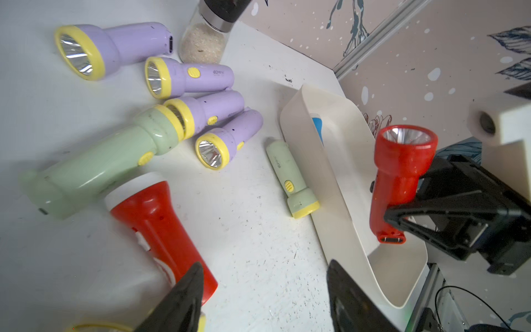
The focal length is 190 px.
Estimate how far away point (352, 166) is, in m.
0.495
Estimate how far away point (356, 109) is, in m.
0.482
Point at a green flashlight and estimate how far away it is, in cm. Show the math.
Location: (303, 203)
Endpoints: (270, 144), (308, 214)
Apparent size = sqrt((308 - 270)**2 + (214 - 144)**2) = 80 px
True size ~ 11.9 cm
Depth = focal length * true size / apparent size = 190 * 11.9 / 80 = 28.3 cm
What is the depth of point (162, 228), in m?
0.158
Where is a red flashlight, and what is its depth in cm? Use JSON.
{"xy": [406, 144], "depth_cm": 15.8}
